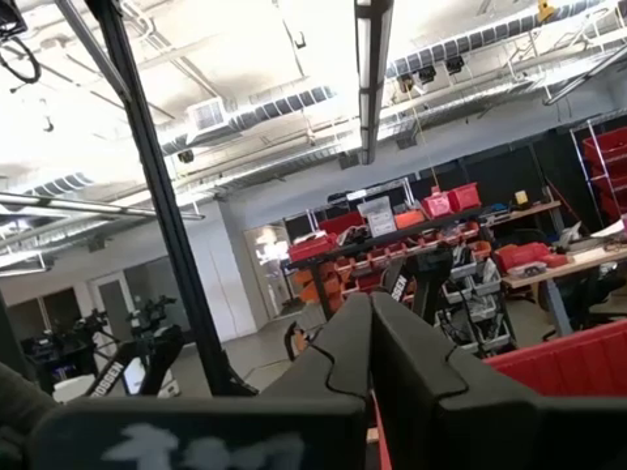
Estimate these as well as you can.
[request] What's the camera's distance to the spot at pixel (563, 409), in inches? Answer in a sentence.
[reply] The camera sees the spot at pixel (563, 409) at a depth of 1.3 in.
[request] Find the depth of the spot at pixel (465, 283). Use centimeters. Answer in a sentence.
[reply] In this image, the depth of the spot at pixel (465, 283) is roughly 219.7 cm.
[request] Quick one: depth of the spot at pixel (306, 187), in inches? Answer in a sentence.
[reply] The depth of the spot at pixel (306, 187) is 201.4 in.
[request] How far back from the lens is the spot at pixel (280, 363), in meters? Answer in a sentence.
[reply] Seen from the camera, the spot at pixel (280, 363) lies at a depth of 4.093 m.
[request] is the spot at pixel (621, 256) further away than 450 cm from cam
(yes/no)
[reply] no
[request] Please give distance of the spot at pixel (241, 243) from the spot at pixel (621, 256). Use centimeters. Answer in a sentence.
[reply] The actual distance between the spot at pixel (241, 243) and the spot at pixel (621, 256) is close to 407.2 cm.
